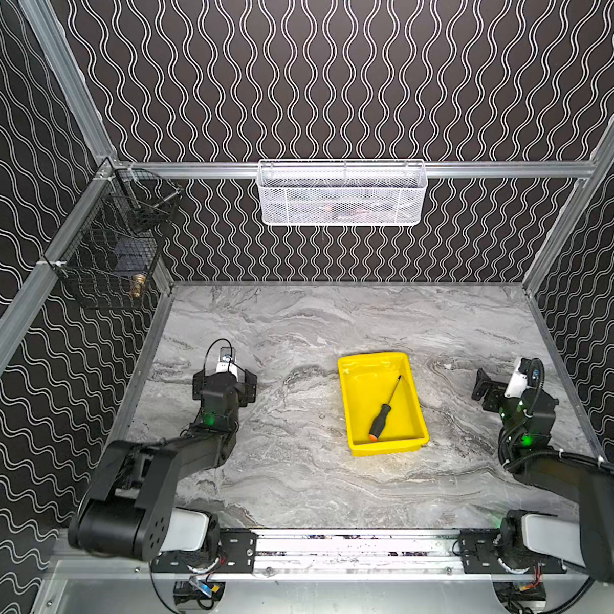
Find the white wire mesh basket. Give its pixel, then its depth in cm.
(349, 193), 61.4 cm
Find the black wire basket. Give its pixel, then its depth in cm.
(110, 257), 95.8 cm
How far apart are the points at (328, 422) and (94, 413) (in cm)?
55.4
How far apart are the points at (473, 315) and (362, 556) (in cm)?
73.5
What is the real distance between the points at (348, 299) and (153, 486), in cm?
82.6
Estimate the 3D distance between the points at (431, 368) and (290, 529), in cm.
52.7
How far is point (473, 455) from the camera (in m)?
0.887
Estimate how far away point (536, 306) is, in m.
1.245
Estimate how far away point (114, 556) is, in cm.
42.8
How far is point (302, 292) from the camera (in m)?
1.209
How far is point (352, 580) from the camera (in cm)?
72.9
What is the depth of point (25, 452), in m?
0.699
